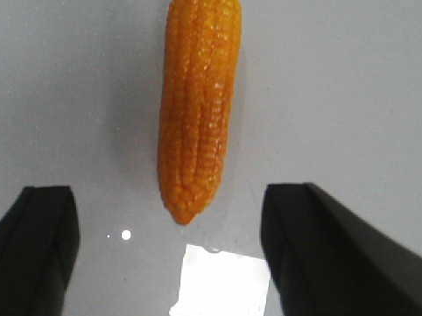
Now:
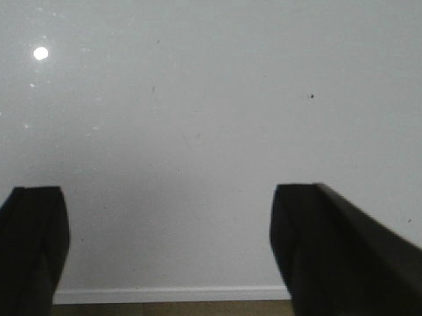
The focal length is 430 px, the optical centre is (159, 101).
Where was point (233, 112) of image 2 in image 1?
[332, 161]
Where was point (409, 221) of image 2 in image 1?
out of view
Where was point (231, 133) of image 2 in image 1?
hidden
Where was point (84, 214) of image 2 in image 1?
[96, 278]
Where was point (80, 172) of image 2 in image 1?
[97, 216]
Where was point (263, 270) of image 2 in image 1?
out of view
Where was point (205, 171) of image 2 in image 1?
hidden
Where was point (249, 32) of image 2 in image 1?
[384, 32]
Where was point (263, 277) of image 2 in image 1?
out of view
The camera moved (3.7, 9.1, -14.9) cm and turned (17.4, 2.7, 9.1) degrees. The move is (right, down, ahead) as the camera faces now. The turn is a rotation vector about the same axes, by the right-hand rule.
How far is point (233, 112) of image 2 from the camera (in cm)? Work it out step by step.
Same point in image 1: (332, 161)
Lens distortion: small
Without the rotation = (332, 161) rotated by (-17.4, -2.7, -9.1) degrees = (341, 272)
Parallax in y = 272 − 112 = 160 px
Pixels from centre = 272 − 101 = 171 px
Depth = (focal length × move down − pixels from centre × move ahead) ÷ parallax = (430 × 9.1 − 171 × (-14.9)) ÷ 160 = (3913 − (-2547.9)) ÷ 160 = 6460.9 ÷ 160 = 40.4 cm
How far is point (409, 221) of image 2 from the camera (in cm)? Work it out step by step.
Same point in image 1: out of view, so can't triangulate
Depth by eye ≈ 36.7 cm
